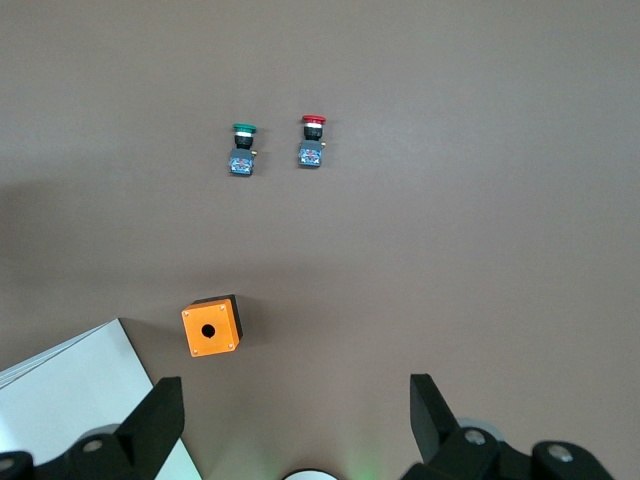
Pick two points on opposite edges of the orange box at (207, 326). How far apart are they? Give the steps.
Real size ~ 8.5 cm
Endpoints: (185, 331), (239, 320)
Apparent size = sqrt((239 - 185)**2 + (331 - 320)**2) = 55 px
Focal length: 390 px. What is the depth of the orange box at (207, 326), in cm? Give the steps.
Depth = focal length * real size / apparent size = 390 * 8.5 / 55 = 60.3 cm
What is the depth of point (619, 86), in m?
0.61
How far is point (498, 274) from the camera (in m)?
0.66
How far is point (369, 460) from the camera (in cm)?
70.4
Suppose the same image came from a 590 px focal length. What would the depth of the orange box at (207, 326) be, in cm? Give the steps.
Depth = focal length * real size / apparent size = 590 * 8.5 / 55 = 91.2 cm
